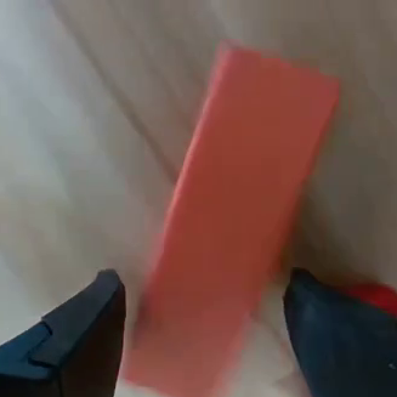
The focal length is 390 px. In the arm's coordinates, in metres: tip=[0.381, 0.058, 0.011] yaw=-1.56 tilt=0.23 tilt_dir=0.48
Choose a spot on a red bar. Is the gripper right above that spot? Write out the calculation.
Red bar: at (237, 218)
Spot straight below the gripper: (204, 290)
Error right in the picture: about 0.008 m
Error up in the picture: about 0.021 m
Picture right, in the arm's axes = (cos(yaw), sin(yaw)) = (cos(-1.56), sin(-1.56)) = (0.011, -1.000)
Picture up, in the arm's axes = (-sin(yaw), cos(yaw)) = (1.000, 0.011)
Move = error right * picture right + error up * picture up = 0.008 * (0.011, -1.000) + 0.021 * (1.000, 0.011) = (0.021, -0.008) m
New position = tip + move = (0.381, 0.058) + (0.021, -0.008) = (0.402, 0.050) m
Length of the move = sqrt(0.021^2 + (-0.008)^2) = 0.022 m
Lined up (within 0.02 m)? 0.022 >= 0.02, so no
